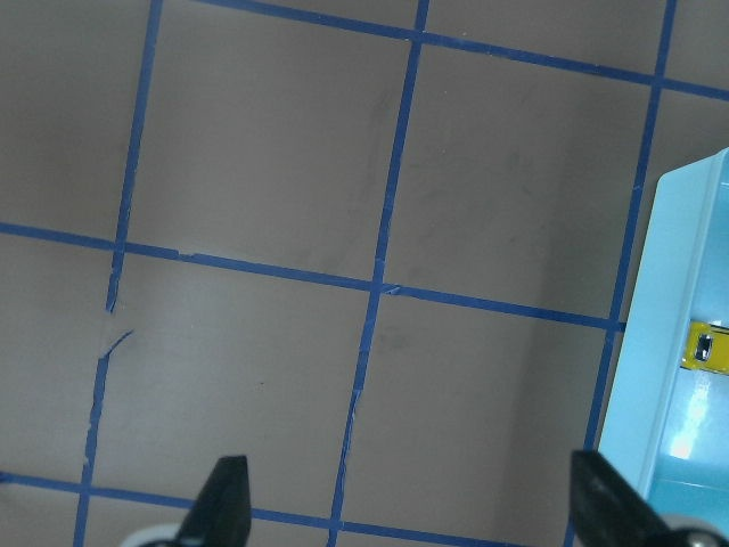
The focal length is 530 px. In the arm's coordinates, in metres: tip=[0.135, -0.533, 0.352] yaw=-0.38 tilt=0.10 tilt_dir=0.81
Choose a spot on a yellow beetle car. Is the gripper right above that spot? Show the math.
Yellow beetle car: pixel (707, 344)
Going straight down, the gripper lands at: (368, 332)
Error right in the image ≈ 0.316 m
Error up in the image ≈ -0.015 m
Image right, in the arm's axes = (cos(yaw), sin(yaw)) = (cos(-0.38), sin(-0.38)) = (0.929, -0.371)
Image up, in the arm's axes = (-sin(yaw), cos(yaw)) = (0.371, 0.929)
Move = error right · image right + error up · image up = 0.316 · (0.929, -0.371) + (-0.015) · (0.371, 0.929) = (0.288, -0.131) m
Target = tip + move = (0.135, -0.533) + (0.288, -0.131) = (0.423, -0.664) m
Length of the move = √(0.288² + (-0.131)²) = 0.316 m
Lined up (within 0.02 m)? 0.316 ≥ 0.02, so no
